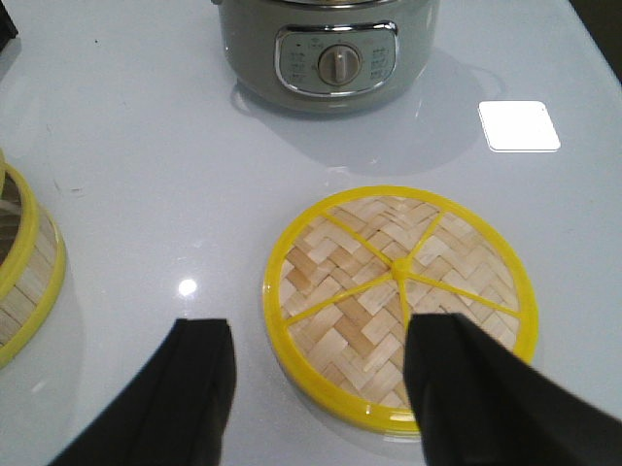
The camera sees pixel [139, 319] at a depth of 15.7 inches.
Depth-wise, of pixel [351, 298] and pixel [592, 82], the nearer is pixel [351, 298].
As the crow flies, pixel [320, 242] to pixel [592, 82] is 16.5 inches.
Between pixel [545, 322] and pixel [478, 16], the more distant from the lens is pixel [478, 16].
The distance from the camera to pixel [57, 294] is 16.1 inches.
